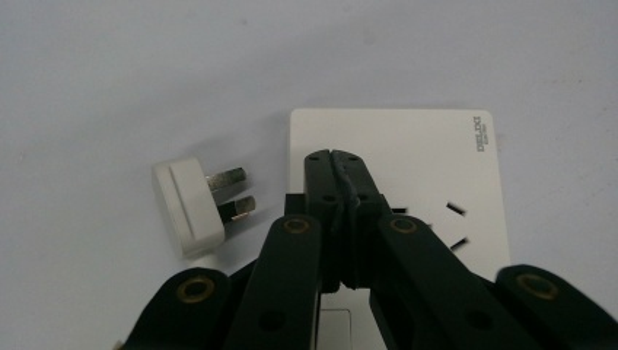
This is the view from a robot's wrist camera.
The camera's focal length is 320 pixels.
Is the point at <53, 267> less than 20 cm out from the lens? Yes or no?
yes
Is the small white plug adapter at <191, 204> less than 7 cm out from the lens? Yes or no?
no
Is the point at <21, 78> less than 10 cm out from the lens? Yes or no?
no
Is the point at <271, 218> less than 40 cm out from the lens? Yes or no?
yes
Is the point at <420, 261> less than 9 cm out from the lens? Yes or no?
yes
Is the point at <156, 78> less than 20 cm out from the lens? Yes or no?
yes
